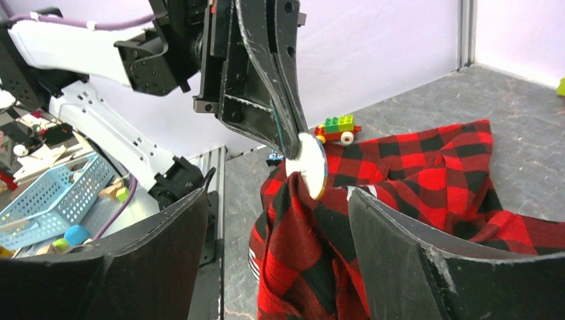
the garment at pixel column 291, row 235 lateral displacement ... Right by 0.008 m.
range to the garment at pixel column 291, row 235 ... 0.174 m.
